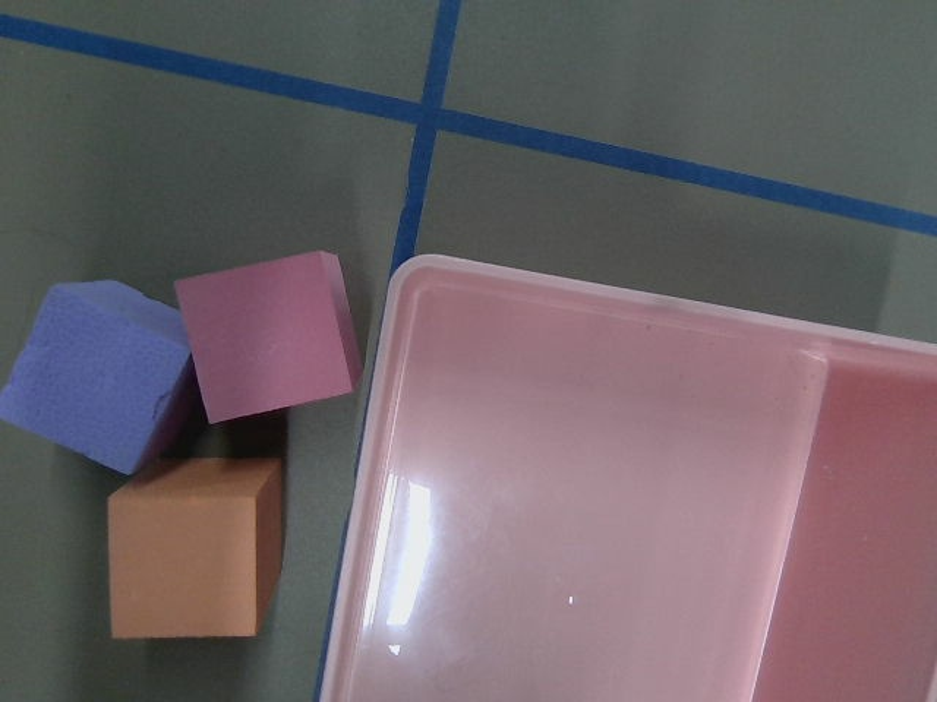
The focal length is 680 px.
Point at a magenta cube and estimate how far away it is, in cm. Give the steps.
Pixel: (268, 325)
Edges: (255, 264), (286, 406)
Size in the image = √((286 - 255)² + (406 - 264)²) = 145 px
True size ≈ 5.8 cm
Depth = focal length × true size / size in the image = 680 × 5.8 / 145 = 27.2 cm
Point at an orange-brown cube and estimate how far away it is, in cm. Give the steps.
Pixel: (196, 522)
Edges: (195, 459), (195, 635)
Size in the image = 635 - 459 = 176 px
True size ≈ 7.9 cm
Depth = focal length × true size / size in the image = 680 × 7.9 / 176 = 30.5 cm
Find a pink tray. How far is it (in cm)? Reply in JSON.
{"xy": [630, 496], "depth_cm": 35.3}
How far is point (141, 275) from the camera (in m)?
0.32
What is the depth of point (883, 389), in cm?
31.9
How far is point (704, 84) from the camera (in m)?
0.33
